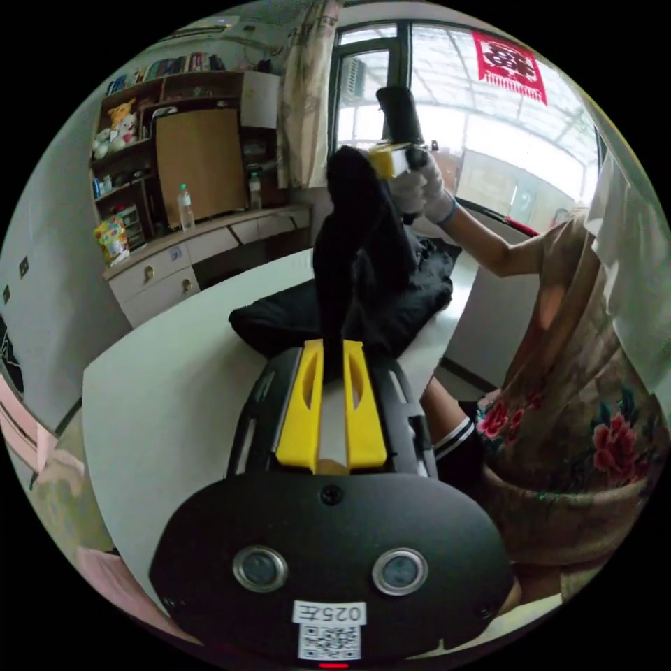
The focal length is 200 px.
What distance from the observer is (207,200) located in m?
0.93

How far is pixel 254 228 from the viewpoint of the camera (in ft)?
3.85

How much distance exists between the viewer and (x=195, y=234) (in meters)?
0.87

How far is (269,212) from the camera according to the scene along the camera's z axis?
117.7 cm

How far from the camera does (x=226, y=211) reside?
1.08 m

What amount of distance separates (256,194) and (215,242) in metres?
0.51

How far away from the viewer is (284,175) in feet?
3.84

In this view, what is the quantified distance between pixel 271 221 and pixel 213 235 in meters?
0.46

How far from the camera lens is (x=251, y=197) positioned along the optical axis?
3.733 feet

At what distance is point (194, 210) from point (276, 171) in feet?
2.32

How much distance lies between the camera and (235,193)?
1.06m

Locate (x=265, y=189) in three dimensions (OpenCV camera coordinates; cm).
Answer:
(-57.7, -118.3, 118.5)

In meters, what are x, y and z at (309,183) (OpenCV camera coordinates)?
(-0.210, -1.079, 1.067)

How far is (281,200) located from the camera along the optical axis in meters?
1.34

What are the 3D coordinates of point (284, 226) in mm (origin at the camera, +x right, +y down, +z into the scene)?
(-438, -917, 1359)
